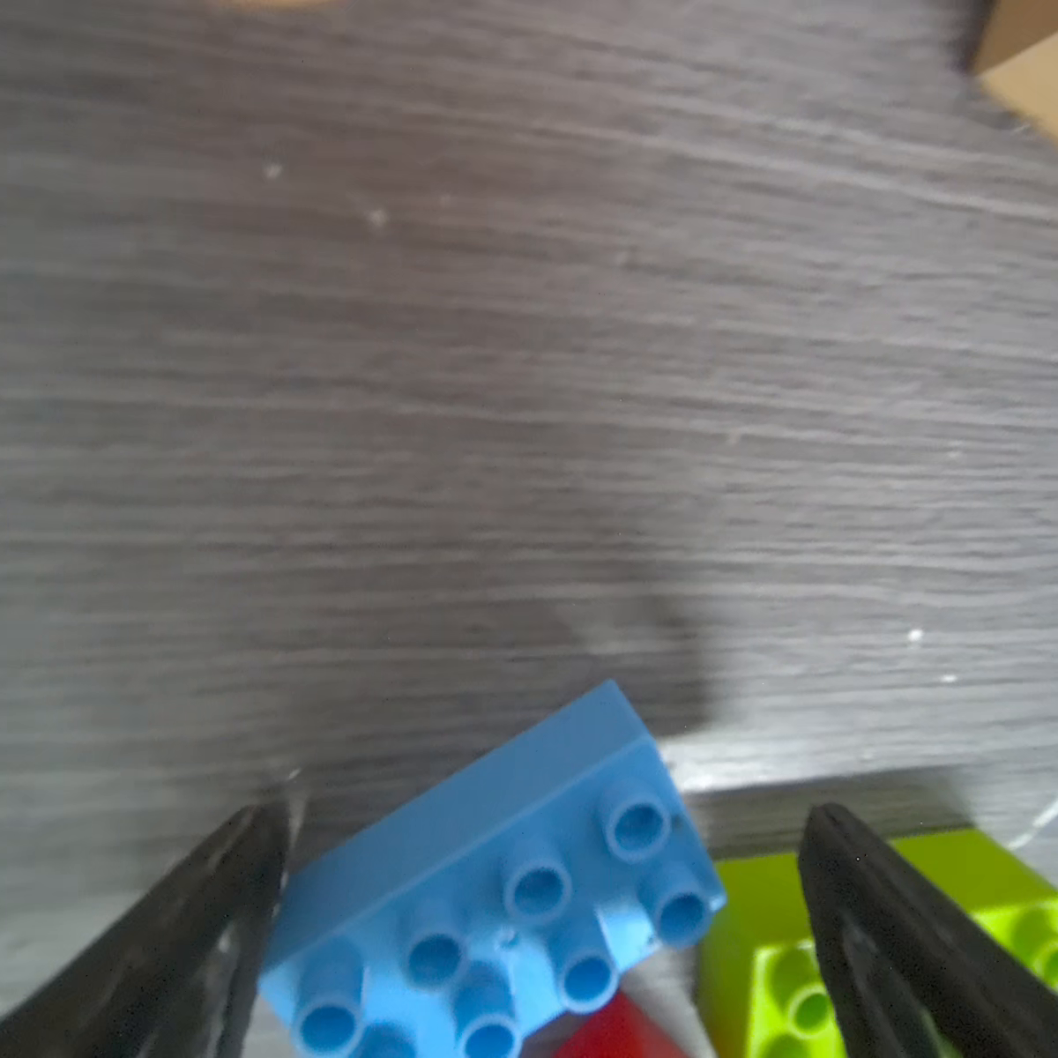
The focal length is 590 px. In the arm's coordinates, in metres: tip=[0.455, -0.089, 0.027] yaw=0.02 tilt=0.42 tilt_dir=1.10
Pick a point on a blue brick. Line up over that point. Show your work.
Blue brick: at (493, 916)
Going straight down, the gripper lands at: (531, 842)
Offset right in the image: about -0.007 m
Offset up in the image: about -0.003 m
Image right, in the arm's axes = (cos(yaw), sin(yaw)) = (cos(0.02), sin(0.02)) = (1.000, 0.020)
Image up, in the arm's axes = (-sin(yaw), cos(yaw)) = (-0.020, 1.000)
Move = offset right * image right + offset up * image up = -0.007 * (1.000, 0.020) + (-0.003) * (-0.020, 1.000) = (-0.007, -0.003) m
Goal = tip + move = (0.455, -0.089) + (-0.007, -0.003) = (0.448, -0.092) m
Length of the move = sqrt((-0.007)^2 + (-0.003)^2) = 0.008 m
Lined up to begin with (within 0.02 m)? 0.008 < 0.02, so yes
